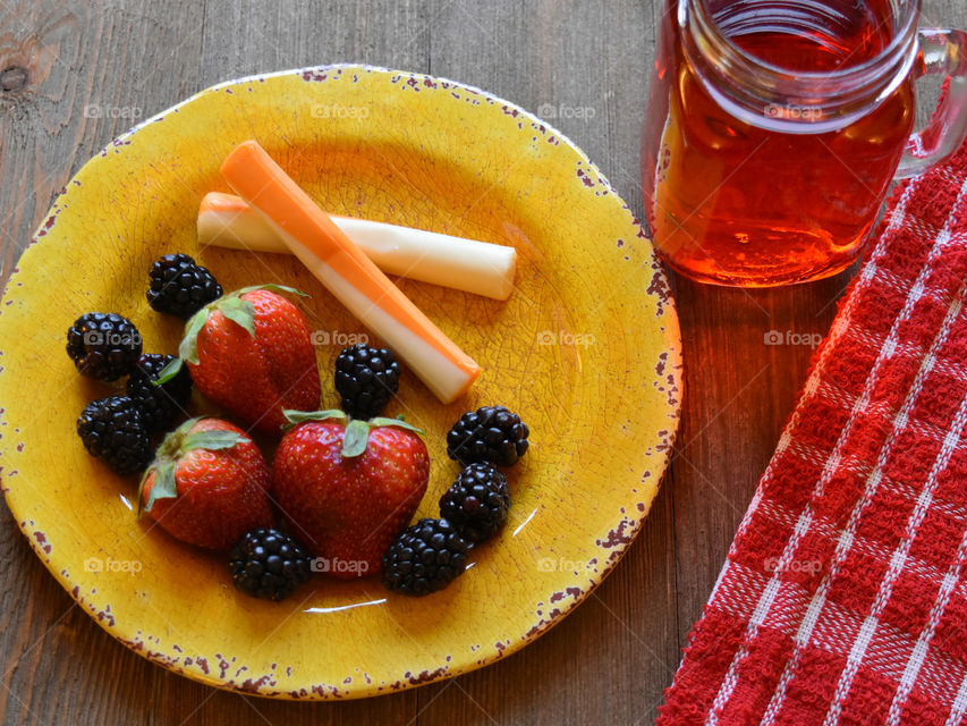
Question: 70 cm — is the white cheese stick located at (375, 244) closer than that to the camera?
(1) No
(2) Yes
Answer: (2) Yes

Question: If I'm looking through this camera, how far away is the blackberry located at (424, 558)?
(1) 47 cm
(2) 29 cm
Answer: (1) 47 cm

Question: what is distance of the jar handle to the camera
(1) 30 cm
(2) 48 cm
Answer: (2) 48 cm

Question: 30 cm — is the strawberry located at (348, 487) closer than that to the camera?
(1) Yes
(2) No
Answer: (2) No

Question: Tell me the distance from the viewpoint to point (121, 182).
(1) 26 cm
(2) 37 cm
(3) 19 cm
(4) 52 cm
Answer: (4) 52 cm

